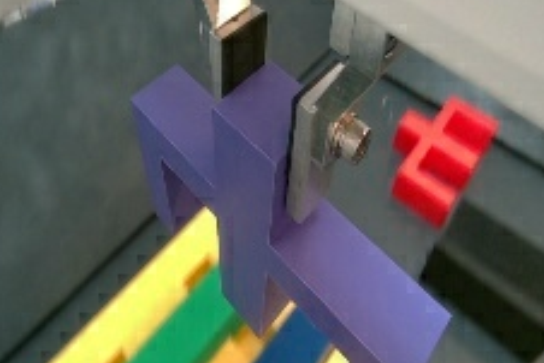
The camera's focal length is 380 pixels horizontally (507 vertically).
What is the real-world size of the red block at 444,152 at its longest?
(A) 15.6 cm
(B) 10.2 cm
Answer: (A)
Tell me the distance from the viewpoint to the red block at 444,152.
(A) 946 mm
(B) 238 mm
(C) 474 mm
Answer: (C)
